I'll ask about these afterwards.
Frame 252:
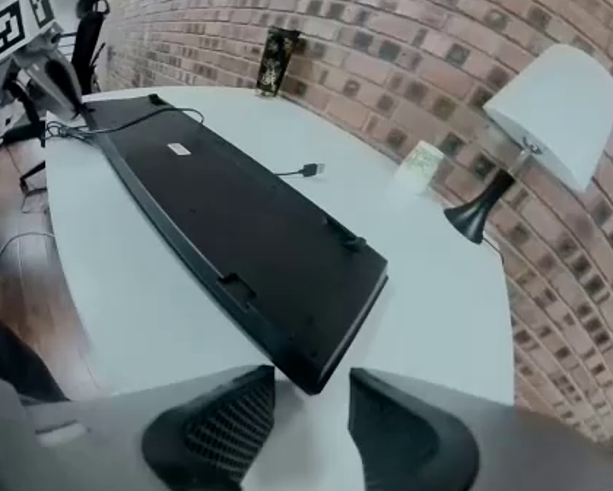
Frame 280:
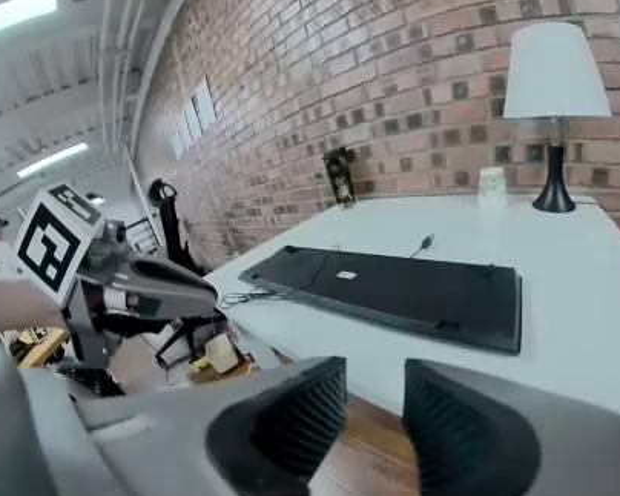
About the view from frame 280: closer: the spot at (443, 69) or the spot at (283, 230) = the spot at (443, 69)
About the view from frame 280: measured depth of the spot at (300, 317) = 306 mm
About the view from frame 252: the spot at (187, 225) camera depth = 134 mm
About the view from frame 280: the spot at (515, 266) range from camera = 228 mm
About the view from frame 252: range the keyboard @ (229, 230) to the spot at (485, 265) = 393 mm
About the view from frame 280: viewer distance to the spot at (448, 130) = 508 mm
